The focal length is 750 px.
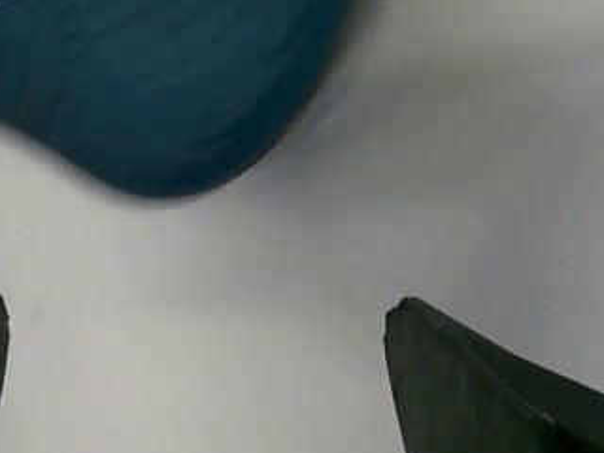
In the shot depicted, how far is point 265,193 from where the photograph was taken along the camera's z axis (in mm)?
259

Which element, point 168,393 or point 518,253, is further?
point 168,393

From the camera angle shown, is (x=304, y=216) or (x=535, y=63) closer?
(x=535, y=63)

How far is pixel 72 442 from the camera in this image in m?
0.35

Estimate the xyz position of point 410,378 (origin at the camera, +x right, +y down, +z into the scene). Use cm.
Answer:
(1.9, 2.7, 13.6)

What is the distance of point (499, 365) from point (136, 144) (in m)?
0.17

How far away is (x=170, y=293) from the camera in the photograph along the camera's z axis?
293 millimetres

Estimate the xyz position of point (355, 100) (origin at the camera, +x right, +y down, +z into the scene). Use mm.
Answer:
(16, -39, 232)

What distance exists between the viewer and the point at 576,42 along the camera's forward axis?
0.648 feet

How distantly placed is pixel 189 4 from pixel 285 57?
39mm

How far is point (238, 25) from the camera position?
221mm

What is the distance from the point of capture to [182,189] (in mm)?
245

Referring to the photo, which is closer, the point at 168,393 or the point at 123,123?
the point at 123,123

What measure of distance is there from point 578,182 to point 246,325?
0.13 meters

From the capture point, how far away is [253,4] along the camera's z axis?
21.6 cm

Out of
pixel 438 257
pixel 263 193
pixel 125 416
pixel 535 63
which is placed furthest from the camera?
pixel 125 416

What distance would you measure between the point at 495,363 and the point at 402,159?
12.6cm

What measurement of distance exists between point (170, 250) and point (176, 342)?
39 mm

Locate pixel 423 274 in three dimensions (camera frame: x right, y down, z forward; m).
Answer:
(0.037, 0.015, 0.236)

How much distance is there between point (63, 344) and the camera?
337mm

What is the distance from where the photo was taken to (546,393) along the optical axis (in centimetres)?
9.8

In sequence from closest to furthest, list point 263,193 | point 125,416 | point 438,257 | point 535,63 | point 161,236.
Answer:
point 535,63 → point 438,257 → point 263,193 → point 161,236 → point 125,416

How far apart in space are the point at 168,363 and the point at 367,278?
103 millimetres
